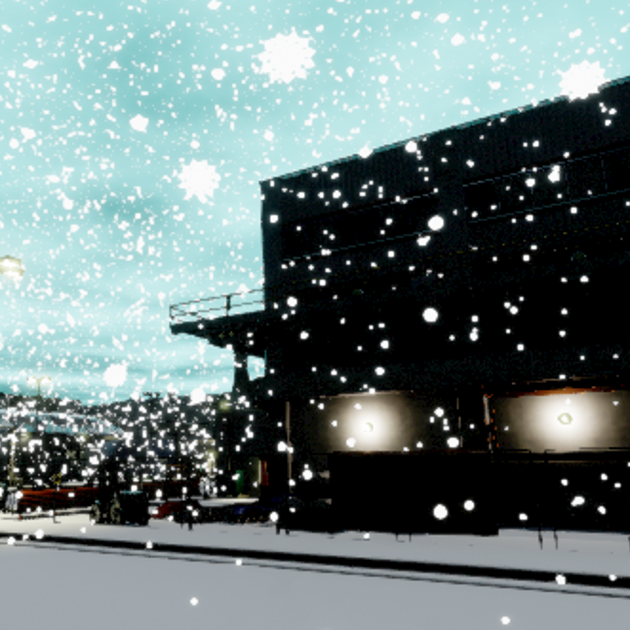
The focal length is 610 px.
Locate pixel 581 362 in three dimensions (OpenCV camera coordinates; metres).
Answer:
(8.36, 1.57, 21.19)

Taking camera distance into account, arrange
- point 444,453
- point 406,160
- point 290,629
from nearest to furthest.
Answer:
1. point 290,629
2. point 444,453
3. point 406,160

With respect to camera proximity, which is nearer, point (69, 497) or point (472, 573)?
point (472, 573)

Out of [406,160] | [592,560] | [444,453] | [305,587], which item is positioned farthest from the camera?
[406,160]

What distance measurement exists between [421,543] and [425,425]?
950 centimetres

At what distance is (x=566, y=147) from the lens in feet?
79.0

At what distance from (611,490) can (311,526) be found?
1014cm

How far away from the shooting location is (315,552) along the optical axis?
13006mm

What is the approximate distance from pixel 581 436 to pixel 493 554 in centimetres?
1030

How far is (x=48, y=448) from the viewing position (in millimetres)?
71951

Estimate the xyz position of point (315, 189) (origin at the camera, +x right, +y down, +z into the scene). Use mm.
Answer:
(-213, -5678, 28065)

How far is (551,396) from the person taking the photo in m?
22.6

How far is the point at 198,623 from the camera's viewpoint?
834 cm

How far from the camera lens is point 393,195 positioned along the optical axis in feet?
86.8

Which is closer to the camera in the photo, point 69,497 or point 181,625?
point 181,625

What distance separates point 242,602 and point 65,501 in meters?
18.7

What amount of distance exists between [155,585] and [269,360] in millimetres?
16488

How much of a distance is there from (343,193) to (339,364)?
759cm

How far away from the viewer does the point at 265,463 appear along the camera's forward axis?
3532cm

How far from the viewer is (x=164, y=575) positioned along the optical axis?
38.8 feet

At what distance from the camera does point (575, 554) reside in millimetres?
13216

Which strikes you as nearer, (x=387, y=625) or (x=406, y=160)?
(x=387, y=625)

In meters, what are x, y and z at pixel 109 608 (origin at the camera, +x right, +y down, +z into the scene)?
(-3.25, 4.61, 9.09)
